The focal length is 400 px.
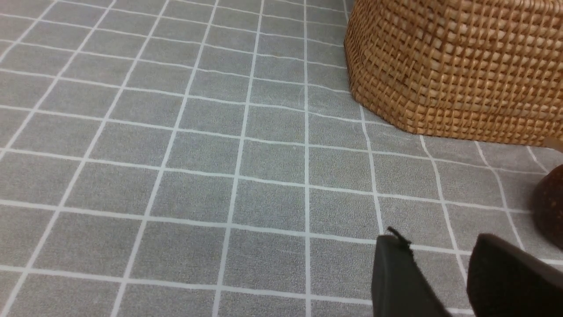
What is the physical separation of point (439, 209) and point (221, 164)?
150 millimetres

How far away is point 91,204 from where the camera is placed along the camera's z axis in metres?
0.225

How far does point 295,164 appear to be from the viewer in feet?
0.906

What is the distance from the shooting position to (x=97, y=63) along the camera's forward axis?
319mm

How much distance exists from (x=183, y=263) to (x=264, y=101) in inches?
6.18

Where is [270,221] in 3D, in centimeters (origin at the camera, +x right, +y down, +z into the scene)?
(-0.8, 3.5, 23.8)

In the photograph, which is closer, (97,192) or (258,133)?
(97,192)

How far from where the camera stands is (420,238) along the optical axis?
9.83 inches

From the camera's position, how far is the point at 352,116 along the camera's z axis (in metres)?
0.328

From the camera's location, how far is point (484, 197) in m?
0.286

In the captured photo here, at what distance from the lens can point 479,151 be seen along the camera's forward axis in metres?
0.323

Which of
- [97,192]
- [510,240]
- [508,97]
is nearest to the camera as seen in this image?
[97,192]

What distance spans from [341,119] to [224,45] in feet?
0.449

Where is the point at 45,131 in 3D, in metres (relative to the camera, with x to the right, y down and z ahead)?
(-0.154, -0.021, 0.258)

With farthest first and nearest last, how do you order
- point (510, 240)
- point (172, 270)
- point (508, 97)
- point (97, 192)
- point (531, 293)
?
point (508, 97), point (510, 240), point (97, 192), point (172, 270), point (531, 293)

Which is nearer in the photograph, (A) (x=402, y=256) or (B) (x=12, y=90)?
(A) (x=402, y=256)

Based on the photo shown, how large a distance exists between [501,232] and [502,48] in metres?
0.123

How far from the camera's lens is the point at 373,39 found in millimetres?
310

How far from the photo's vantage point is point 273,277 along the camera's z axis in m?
0.213

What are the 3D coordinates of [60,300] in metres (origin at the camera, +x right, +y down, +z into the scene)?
(-0.104, 0.064, 0.186)

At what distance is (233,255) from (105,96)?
162 mm

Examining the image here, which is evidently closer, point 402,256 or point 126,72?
point 402,256

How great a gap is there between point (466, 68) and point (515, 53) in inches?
1.27
